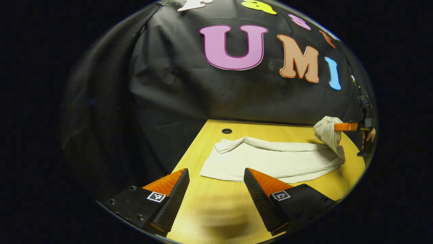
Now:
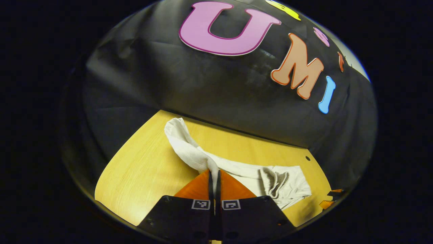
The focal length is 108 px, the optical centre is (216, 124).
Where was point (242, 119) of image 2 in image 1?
[273, 112]
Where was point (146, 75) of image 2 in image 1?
[192, 94]
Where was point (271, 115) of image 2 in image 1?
[294, 103]
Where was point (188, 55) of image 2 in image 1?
[221, 74]
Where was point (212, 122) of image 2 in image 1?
[252, 119]
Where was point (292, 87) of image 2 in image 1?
[300, 77]
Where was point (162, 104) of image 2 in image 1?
[209, 114]
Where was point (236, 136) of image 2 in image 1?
[273, 126]
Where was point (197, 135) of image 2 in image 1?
[244, 131]
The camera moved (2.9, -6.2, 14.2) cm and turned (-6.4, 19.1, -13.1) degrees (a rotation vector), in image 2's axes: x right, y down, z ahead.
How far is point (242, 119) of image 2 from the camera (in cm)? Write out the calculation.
Match in image 1: (273, 112)
Lens distortion: too large to triangulate
Estimated depth ≈ 47.0 cm
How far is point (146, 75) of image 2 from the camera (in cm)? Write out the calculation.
Match in image 1: (192, 94)
Lens distortion: too large to triangulate
Estimated depth ≈ 31.8 cm
